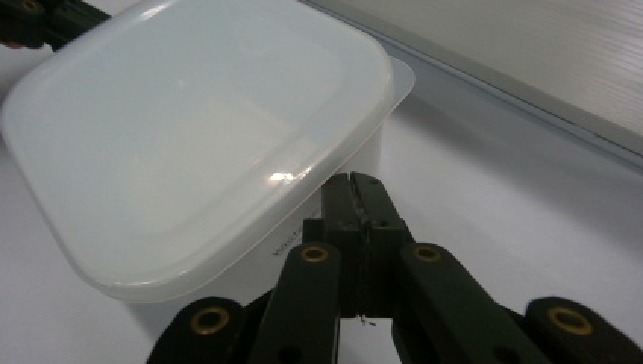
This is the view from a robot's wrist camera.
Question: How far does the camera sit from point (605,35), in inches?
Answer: 6.8 inches.

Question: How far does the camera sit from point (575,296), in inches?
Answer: 5.1 inches.

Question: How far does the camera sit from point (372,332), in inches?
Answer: 5.2 inches.

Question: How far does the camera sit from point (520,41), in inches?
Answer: 7.0 inches.

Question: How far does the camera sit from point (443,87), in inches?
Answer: 7.5 inches.

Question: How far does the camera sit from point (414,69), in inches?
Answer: 7.8 inches.

